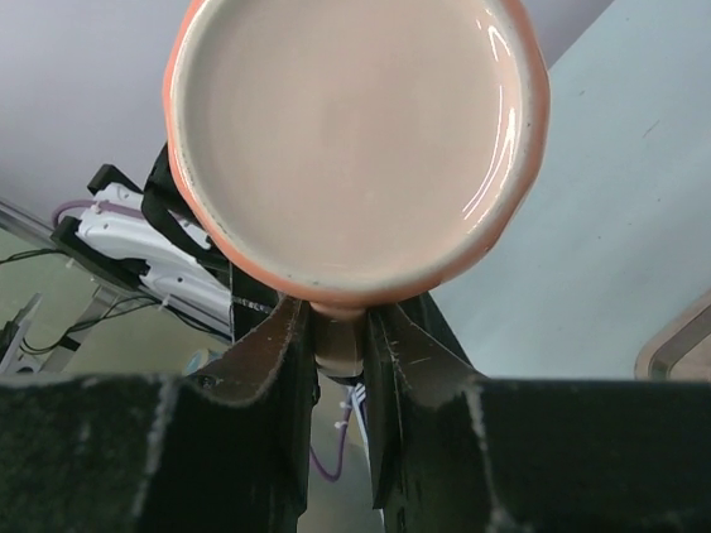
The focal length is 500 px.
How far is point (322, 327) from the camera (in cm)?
12.4
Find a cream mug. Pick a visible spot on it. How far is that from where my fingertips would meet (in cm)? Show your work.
Where the fingertips would meet: at (340, 289), depth ≈ 14.9 cm
Cream mug: at (356, 81), depth ≈ 9.8 cm
Ahead = object depth - fingertip depth = 9.8 - 14.9 = -5.1 cm
Right of the fingertips ≈ 0.4 cm
Down from the fingertips ≈ -4.7 cm
Total distance = √(ahead² + right² + down²) = √((-5.1)² + 0.4² + (-4.7)²) = 6.9 cm
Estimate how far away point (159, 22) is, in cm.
65.0
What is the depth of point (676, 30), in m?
0.578
